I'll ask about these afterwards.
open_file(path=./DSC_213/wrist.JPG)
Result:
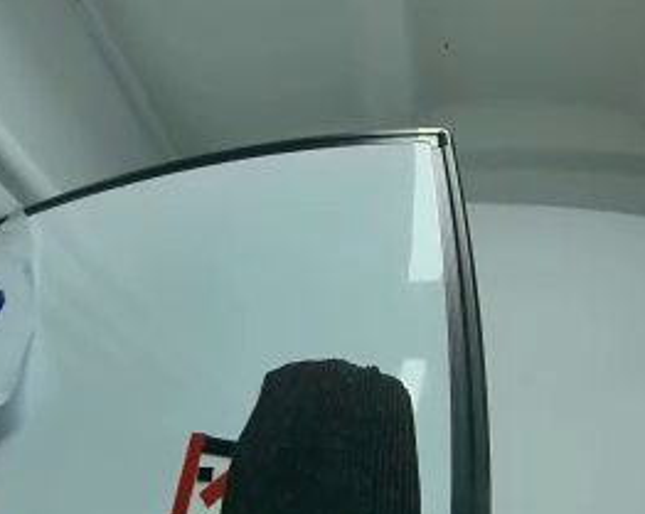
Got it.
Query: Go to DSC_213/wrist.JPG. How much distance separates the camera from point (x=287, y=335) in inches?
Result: 9.4 inches
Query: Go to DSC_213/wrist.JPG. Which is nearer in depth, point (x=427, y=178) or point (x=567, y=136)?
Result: point (x=427, y=178)
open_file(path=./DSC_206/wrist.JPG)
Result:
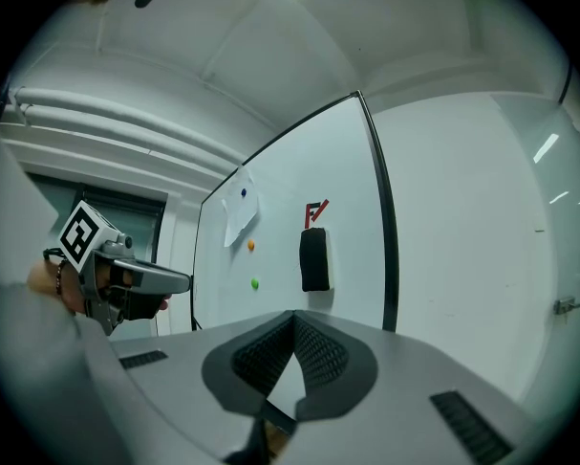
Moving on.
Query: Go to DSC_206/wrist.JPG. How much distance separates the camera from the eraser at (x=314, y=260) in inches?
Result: 9.6 inches
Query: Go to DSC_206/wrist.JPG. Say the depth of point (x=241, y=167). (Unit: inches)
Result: 22.5 inches
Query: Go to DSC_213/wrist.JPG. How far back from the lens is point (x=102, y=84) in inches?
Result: 68.3 inches
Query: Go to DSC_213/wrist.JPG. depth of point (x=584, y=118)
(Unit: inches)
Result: 77.3 inches
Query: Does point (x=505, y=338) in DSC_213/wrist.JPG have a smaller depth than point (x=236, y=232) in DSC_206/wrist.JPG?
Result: nope
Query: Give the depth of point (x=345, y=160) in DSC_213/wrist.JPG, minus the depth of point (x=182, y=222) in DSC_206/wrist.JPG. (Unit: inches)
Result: -28.8 inches
